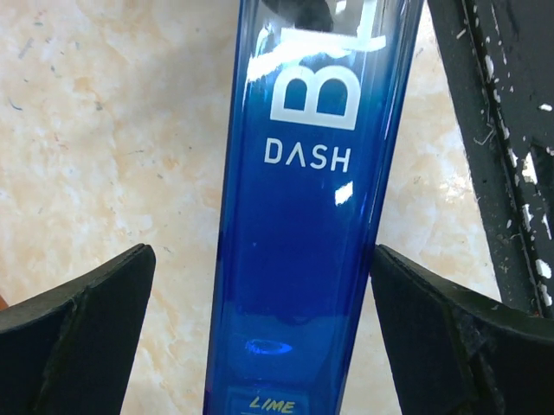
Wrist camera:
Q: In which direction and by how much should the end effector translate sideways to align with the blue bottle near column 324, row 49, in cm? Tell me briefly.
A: 2.1cm right.
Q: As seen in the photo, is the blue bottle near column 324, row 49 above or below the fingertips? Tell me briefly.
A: The blue bottle near column 324, row 49 appears above the fingertips in the photo.
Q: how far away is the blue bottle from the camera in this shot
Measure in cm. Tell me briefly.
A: 12.2cm.
